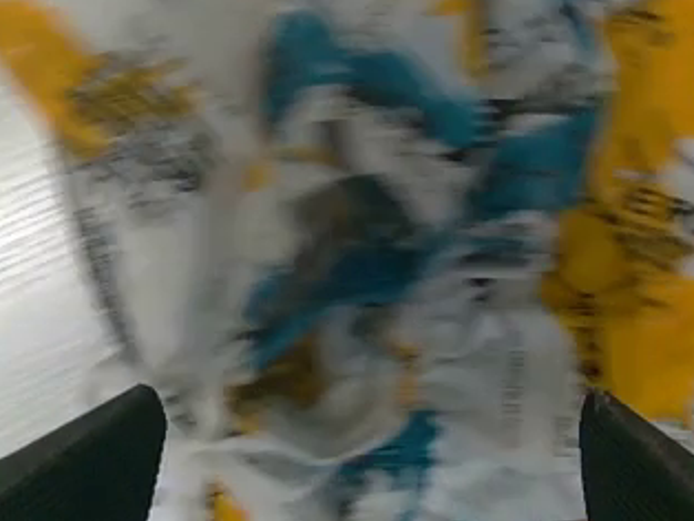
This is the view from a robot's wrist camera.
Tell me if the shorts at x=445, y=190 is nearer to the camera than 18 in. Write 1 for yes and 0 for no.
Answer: 1
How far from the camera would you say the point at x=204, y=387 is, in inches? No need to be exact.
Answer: It's roughly 12 in from the lens.
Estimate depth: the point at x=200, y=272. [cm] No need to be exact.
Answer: The camera is 31 cm from the point at x=200, y=272.
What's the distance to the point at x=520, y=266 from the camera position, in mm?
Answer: Around 268 mm.
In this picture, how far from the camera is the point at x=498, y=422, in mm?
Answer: The camera is 282 mm from the point at x=498, y=422.
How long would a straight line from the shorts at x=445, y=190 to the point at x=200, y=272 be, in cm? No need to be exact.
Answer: The distance is about 10 cm.
